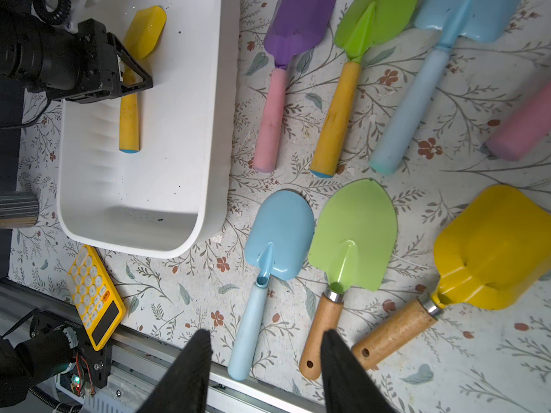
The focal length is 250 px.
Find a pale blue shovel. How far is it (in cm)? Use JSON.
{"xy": [280, 238], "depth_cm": 26.6}
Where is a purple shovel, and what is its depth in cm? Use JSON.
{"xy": [305, 3], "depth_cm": 26.5}
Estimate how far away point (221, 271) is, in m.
0.313
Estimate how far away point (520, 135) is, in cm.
18.6
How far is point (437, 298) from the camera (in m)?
0.200
